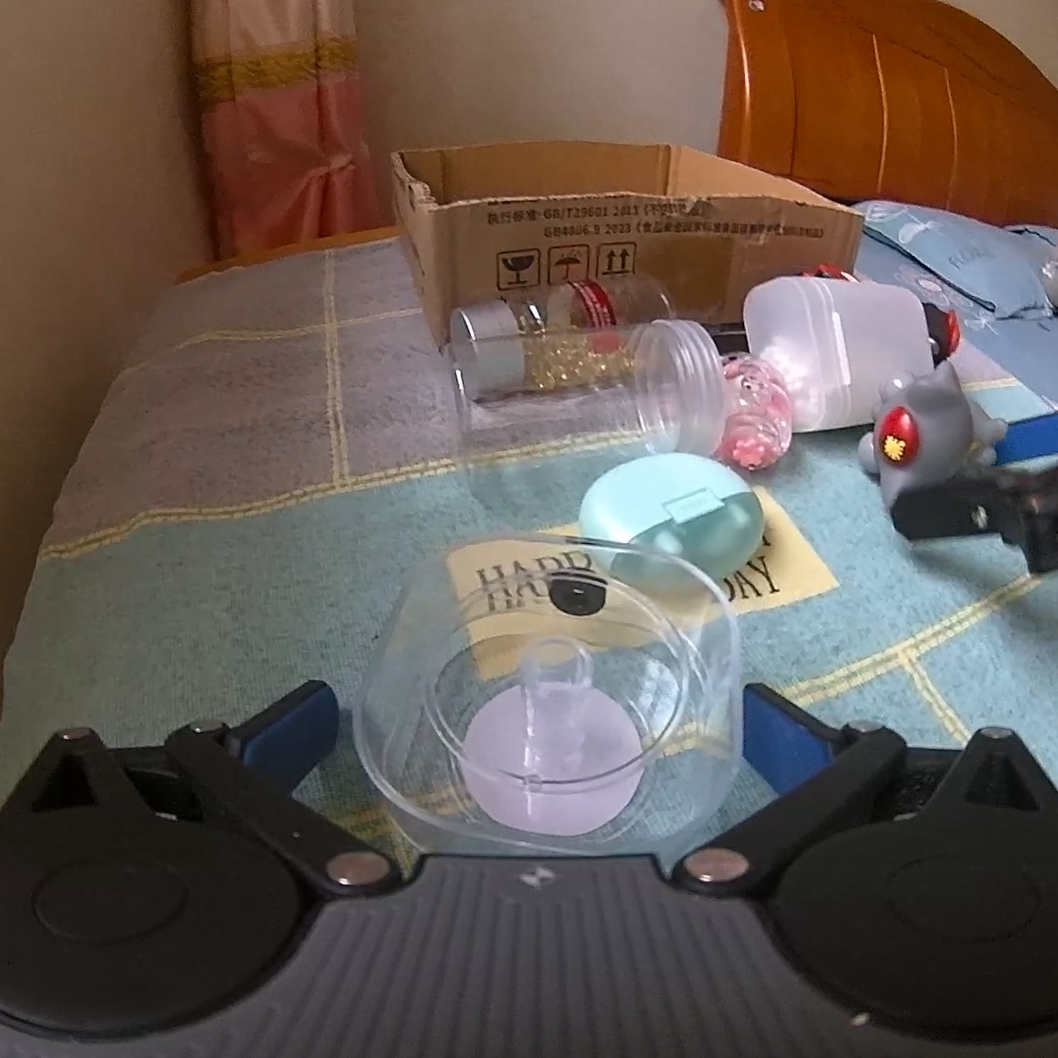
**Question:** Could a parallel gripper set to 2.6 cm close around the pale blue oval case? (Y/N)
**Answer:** N

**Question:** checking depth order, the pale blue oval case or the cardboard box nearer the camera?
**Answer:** the pale blue oval case

